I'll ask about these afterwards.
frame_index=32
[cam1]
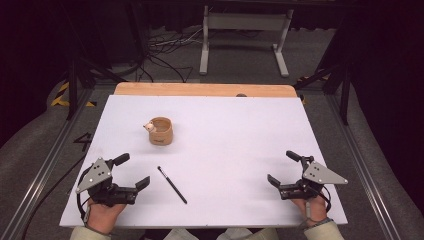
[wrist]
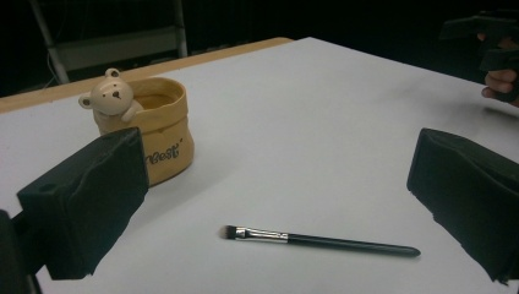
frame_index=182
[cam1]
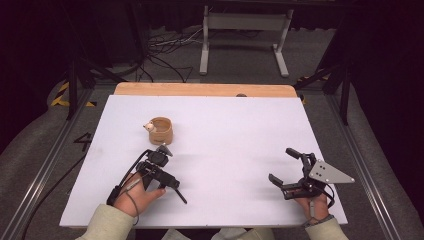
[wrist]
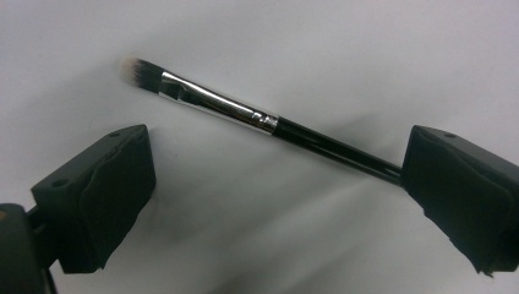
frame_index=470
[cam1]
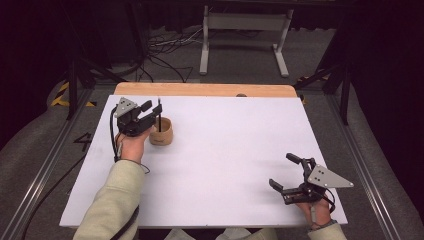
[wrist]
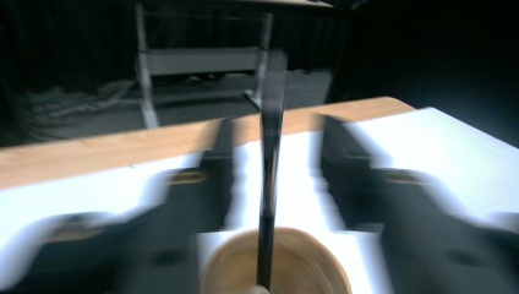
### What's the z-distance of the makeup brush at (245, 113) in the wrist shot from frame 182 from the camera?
The picture puts the makeup brush at (245, 113) in the wrist shot from frame 182 at a depth of 3.8 inches.

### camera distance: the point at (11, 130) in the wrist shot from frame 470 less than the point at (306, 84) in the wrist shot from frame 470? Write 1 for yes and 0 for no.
1

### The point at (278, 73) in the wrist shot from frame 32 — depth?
The camera sees the point at (278, 73) in the wrist shot from frame 32 at a depth of 19.6 inches.

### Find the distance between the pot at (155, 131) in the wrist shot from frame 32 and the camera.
Seen from the camera, the pot at (155, 131) in the wrist shot from frame 32 lies at a depth of 8.6 inches.

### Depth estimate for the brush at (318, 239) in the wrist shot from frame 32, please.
The brush at (318, 239) in the wrist shot from frame 32 appears at a camera distance of 8.2 inches.

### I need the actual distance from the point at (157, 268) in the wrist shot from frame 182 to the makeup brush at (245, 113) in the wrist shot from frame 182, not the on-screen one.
Measured in 3D, the distance from the point at (157, 268) in the wrist shot from frame 182 to the makeup brush at (245, 113) in the wrist shot from frame 182 is 2.7 inches.

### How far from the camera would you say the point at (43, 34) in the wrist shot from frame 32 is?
Along the camera's viewing axis, the point at (43, 34) in the wrist shot from frame 32 is 50.8 inches out.

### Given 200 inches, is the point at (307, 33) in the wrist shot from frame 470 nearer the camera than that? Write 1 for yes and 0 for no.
1

